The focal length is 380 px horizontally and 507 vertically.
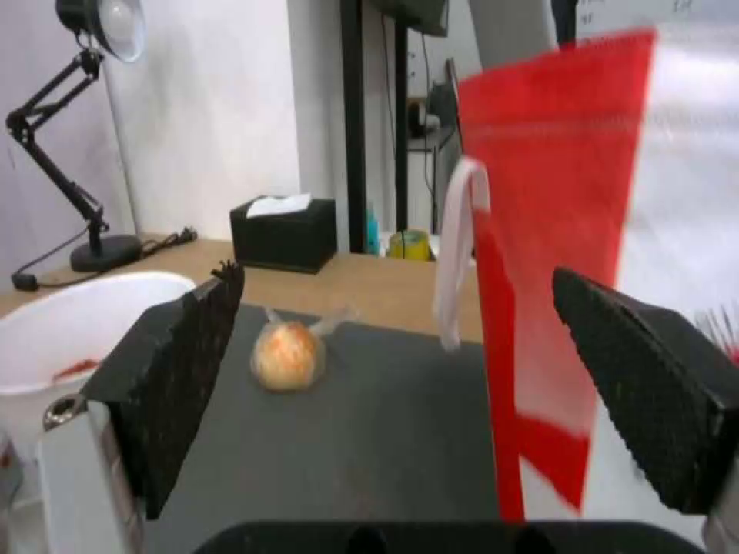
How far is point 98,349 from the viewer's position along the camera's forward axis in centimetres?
53.2

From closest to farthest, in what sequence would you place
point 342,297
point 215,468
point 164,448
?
point 164,448 → point 215,468 → point 342,297

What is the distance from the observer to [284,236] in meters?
0.789

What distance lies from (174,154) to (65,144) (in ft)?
1.056

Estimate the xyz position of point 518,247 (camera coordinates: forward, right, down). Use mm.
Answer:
(217, 86, -12)

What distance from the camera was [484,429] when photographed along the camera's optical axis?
0.427m

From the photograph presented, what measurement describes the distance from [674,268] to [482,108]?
0.120 meters

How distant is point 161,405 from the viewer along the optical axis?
0.081m

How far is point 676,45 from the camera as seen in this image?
147 millimetres

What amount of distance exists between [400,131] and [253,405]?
1.136 m

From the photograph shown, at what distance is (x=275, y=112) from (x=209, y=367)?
837mm

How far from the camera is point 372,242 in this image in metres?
1.161

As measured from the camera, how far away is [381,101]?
4.556ft

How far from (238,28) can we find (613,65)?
86.1 centimetres

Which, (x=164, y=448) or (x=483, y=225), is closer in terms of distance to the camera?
(x=164, y=448)

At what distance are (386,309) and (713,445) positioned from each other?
0.592m

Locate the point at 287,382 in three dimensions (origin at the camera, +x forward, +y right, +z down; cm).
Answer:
(48.1, -10.6, 10.4)

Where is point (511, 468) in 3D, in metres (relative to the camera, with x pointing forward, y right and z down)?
(0.239, 0.090, 0.094)

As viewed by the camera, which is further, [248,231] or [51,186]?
[51,186]

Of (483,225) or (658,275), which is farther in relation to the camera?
(483,225)

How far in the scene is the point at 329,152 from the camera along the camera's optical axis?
1023 millimetres

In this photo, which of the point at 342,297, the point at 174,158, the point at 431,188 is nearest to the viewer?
the point at 342,297

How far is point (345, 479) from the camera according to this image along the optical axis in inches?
15.12
